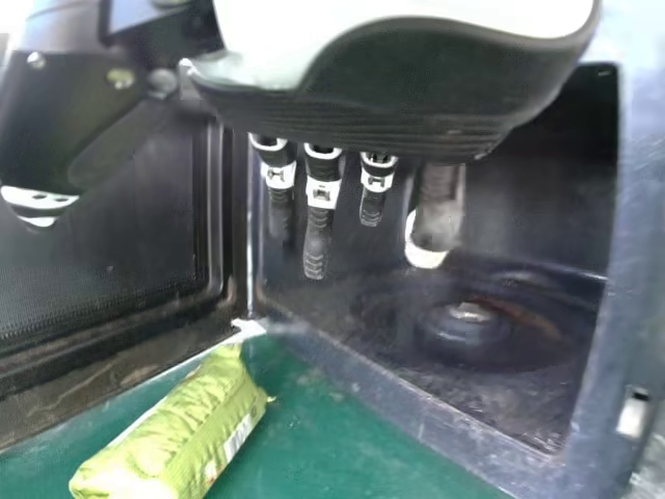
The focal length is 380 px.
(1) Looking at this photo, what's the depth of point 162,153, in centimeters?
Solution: 30.5 centimeters
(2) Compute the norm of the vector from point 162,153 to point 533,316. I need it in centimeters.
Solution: 39.8 centimeters
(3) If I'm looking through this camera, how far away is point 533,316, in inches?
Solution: 14.5 inches
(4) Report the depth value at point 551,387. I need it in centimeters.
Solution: 21.9 centimeters
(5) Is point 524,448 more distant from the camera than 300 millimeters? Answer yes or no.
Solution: No
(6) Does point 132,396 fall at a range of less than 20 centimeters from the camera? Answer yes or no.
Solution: No
